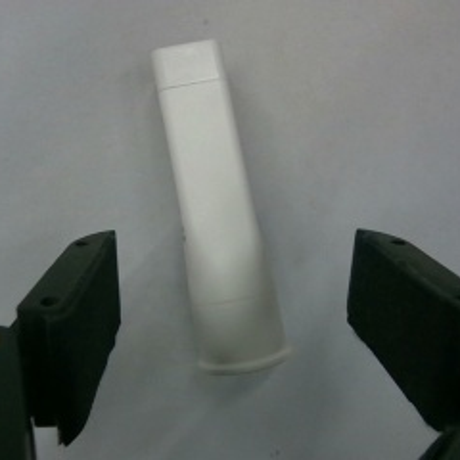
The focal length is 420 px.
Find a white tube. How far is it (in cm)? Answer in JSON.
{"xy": [223, 221], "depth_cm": 11.0}
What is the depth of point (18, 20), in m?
0.132
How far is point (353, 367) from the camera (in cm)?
13.1
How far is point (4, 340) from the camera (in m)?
0.064
